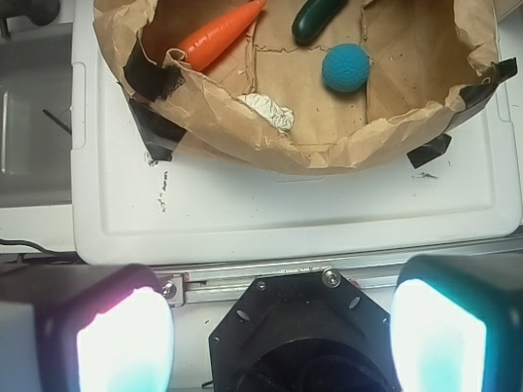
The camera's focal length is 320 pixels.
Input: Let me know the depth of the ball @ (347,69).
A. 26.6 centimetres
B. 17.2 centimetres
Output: A. 26.6 centimetres
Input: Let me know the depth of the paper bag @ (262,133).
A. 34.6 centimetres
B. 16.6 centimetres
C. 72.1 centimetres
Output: B. 16.6 centimetres
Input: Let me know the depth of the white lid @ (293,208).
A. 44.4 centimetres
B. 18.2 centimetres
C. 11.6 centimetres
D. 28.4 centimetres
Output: D. 28.4 centimetres
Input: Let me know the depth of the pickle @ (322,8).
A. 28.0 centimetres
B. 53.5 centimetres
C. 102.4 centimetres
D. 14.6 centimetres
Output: A. 28.0 centimetres
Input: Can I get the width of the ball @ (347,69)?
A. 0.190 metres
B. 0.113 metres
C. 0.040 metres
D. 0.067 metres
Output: C. 0.040 metres
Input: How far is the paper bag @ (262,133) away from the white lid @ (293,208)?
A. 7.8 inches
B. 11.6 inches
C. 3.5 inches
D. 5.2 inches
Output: D. 5.2 inches
